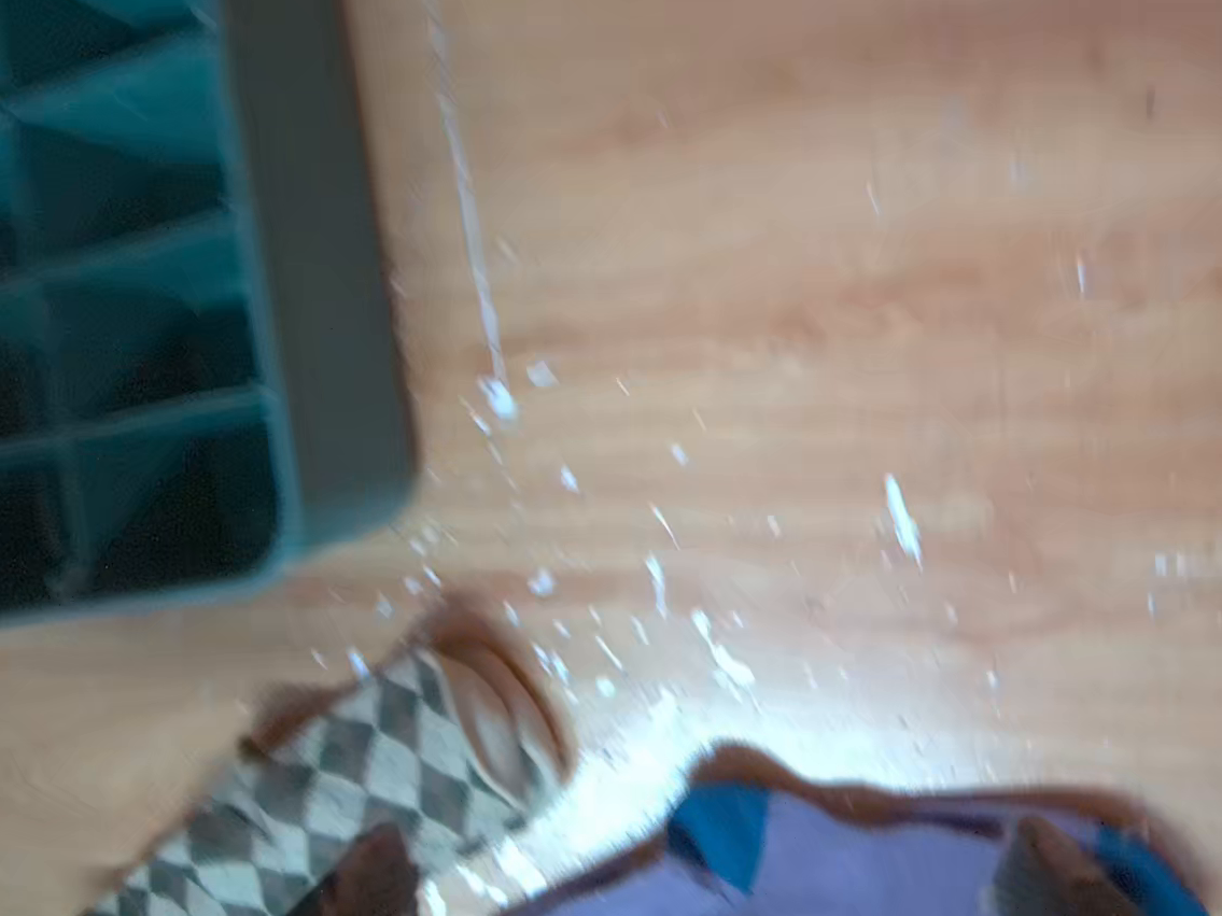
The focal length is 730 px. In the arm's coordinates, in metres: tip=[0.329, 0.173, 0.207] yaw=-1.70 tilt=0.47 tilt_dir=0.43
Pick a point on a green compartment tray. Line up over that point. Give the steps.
Green compartment tray: pixel (40, 53)
Spot straight below the gripper: (835, 545)
Gap right in the picture ≈ -0.315 m
Gap up in the picture ≈ 0.185 m
Picture right, in the arm's axes = (cos(yaw), sin(yaw)) = (cos(-1.70), sin(-1.70)) = (-0.129, -0.992)
Picture up, in the arm's axes = (-sin(yaw), cos(yaw)) = (0.992, -0.129)
Move = gap right × picture right + gap up × picture up = -0.315 × (-0.129, -0.992) + 0.185 × (0.992, -0.129) = (0.224, 0.289) m
Target = tip + move = (0.329, 0.173) + (0.224, 0.289) = (0.553, 0.462) m
Length of the move = √(0.224² + 0.289²) = 0.366 m
Lined up to begin with (within 0.02 m)? 0.366 ≥ 0.02, so no
